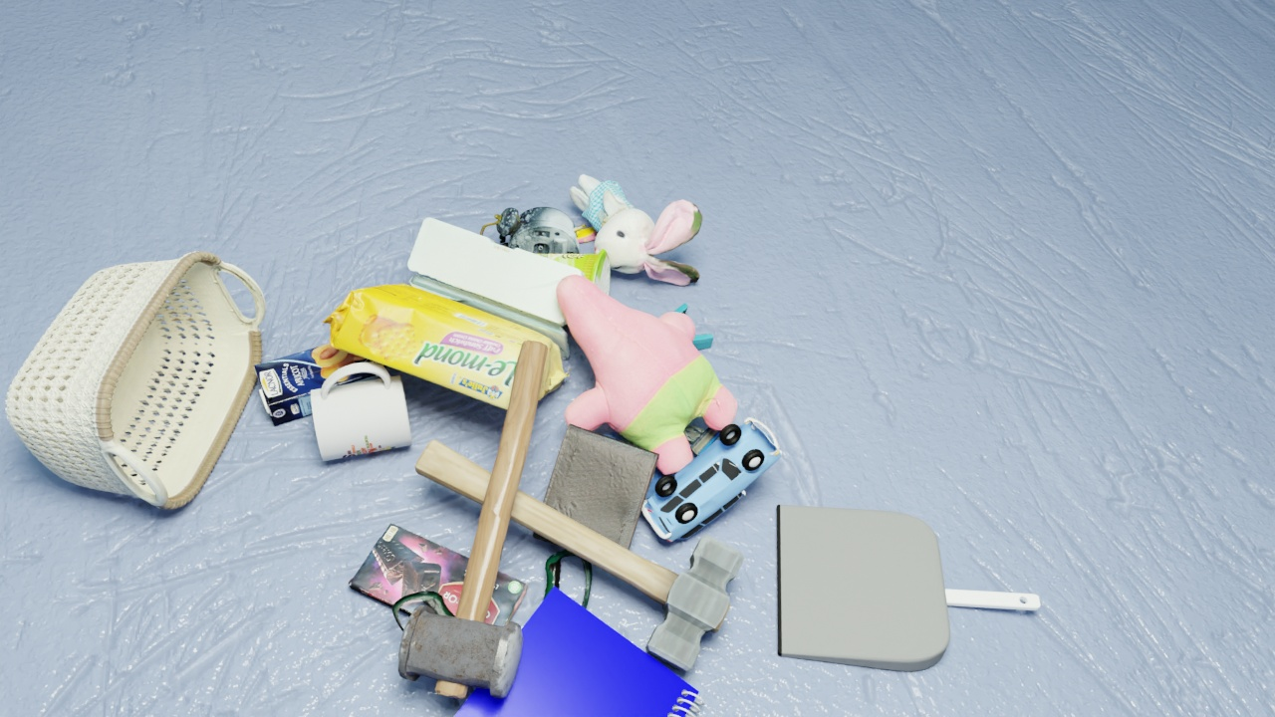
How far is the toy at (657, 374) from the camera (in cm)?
97.2
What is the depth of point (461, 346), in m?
0.93
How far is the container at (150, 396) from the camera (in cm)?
89.8
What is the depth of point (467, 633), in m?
0.79
